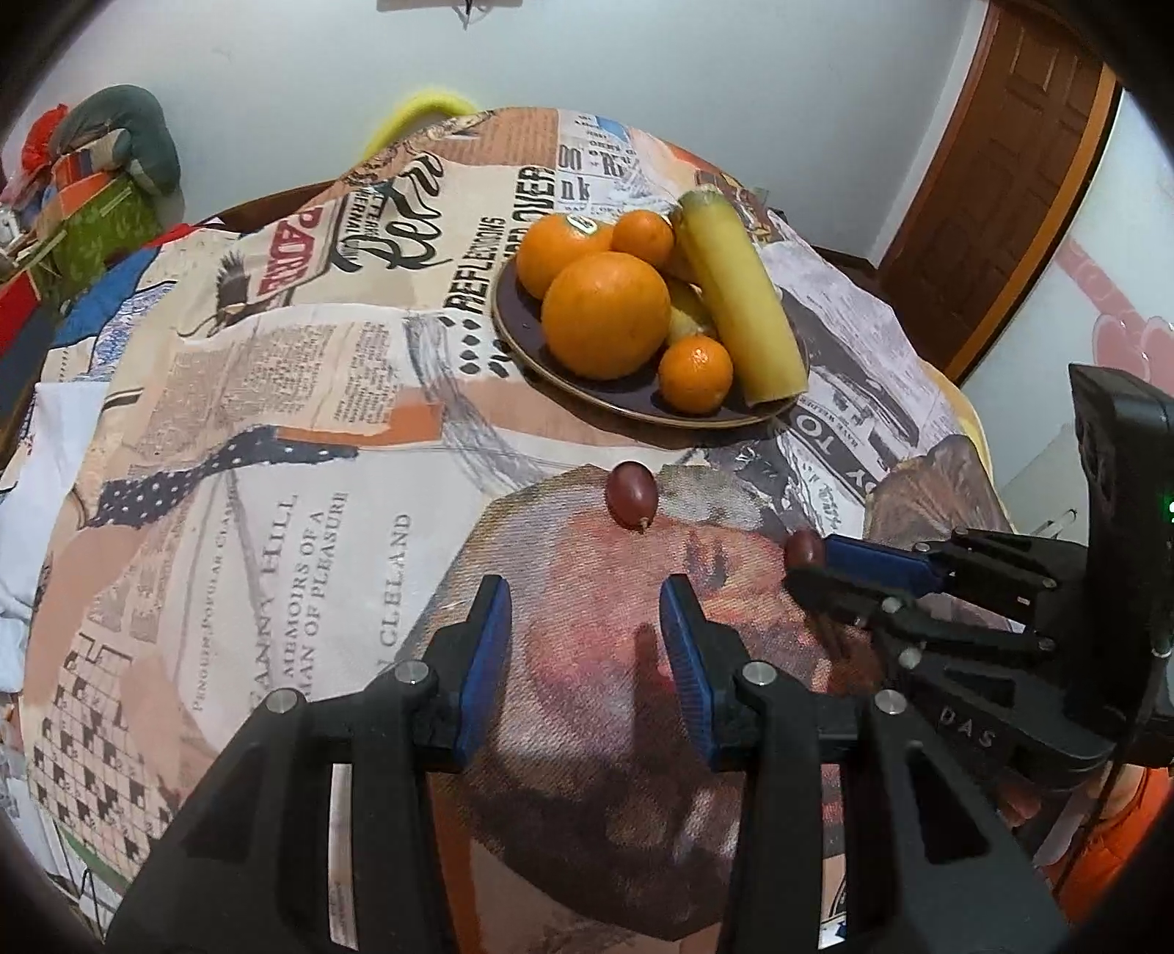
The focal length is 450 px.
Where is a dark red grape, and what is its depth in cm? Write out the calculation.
Pixel: (629, 492)
Endpoints: (624, 526), (639, 463)
Apparent size = √((639 − 624)² + (526 − 463)²) = 65 px
True size ≈ 2.6 cm
Distance from the camera = focal length × true size ÷ apparent size = 450 × 2.6 ÷ 65 = 18.0 cm
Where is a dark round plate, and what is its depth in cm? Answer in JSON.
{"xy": [633, 395], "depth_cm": 21.4}
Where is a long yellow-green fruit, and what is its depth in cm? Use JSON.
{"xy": [752, 323], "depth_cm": 19.1}
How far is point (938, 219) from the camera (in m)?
1.360
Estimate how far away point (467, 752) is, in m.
0.067
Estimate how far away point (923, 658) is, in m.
0.095
